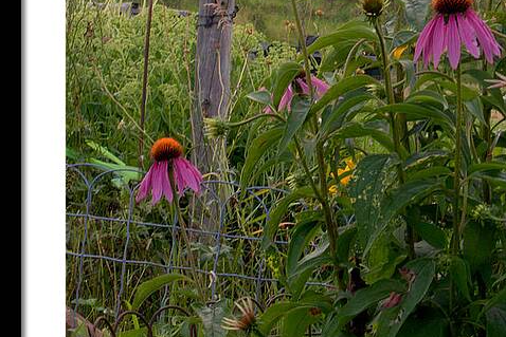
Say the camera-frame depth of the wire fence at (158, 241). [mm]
2645 mm.
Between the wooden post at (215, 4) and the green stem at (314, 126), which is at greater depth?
The wooden post.
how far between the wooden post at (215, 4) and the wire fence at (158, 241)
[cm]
49.2 cm.
